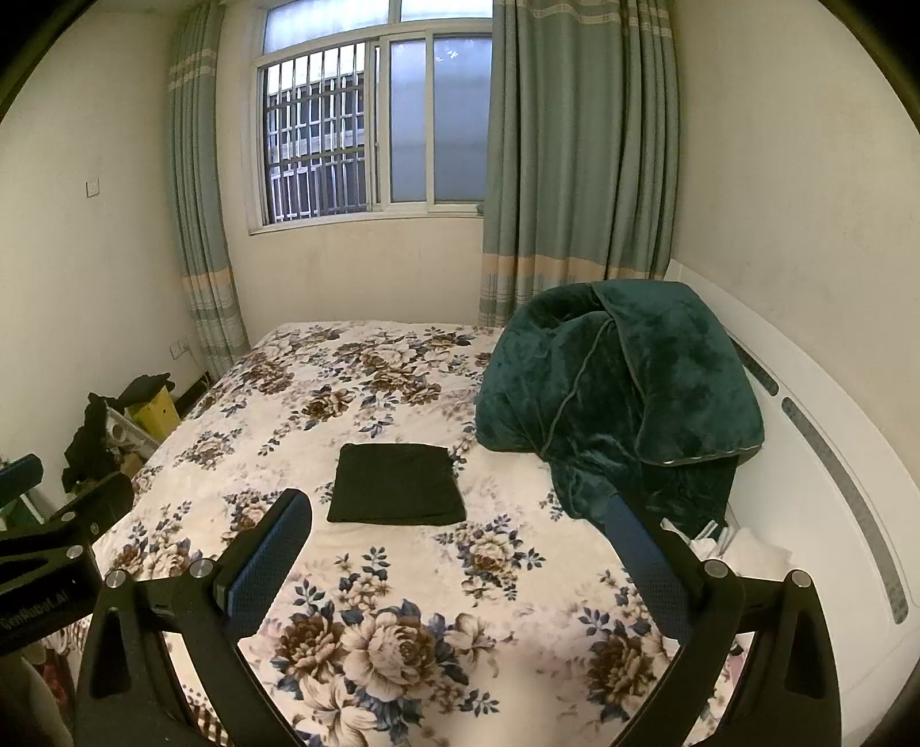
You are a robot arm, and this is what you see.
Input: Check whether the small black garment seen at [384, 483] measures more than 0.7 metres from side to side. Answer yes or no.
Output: No
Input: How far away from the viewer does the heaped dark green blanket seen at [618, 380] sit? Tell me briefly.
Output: 0.857 metres.
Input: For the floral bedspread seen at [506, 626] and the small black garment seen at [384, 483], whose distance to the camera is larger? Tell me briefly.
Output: The small black garment is deeper.
